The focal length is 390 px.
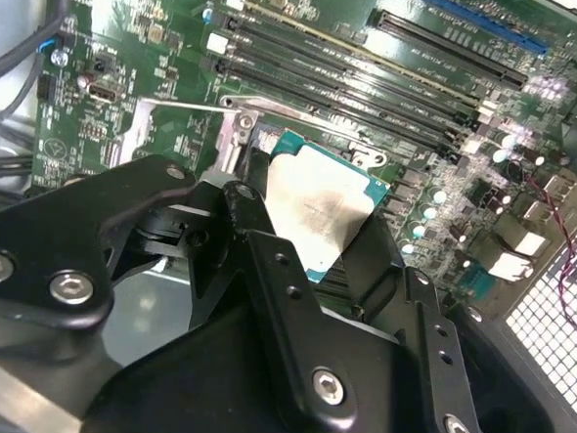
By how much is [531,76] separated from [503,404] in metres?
0.20

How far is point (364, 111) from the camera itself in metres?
0.22

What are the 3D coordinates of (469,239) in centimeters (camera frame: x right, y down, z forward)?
(12.6, 1.6, 26.8)

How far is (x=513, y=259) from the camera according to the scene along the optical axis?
0.793 feet

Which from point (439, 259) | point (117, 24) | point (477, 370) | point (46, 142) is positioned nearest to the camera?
point (477, 370)

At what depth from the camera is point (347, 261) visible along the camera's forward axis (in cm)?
15.0

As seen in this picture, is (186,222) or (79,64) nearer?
(186,222)

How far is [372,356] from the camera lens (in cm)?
8.4

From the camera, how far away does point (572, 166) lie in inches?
9.23

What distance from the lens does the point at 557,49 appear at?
0.19 metres

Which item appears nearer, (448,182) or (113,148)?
(113,148)

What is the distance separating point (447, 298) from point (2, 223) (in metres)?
0.29

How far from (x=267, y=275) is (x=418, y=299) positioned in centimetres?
5.1

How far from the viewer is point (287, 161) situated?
0.446 feet

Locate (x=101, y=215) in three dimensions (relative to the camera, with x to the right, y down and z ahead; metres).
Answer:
(-0.038, 0.000, 0.078)

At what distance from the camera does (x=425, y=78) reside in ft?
0.70

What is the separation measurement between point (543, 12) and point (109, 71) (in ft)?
0.65
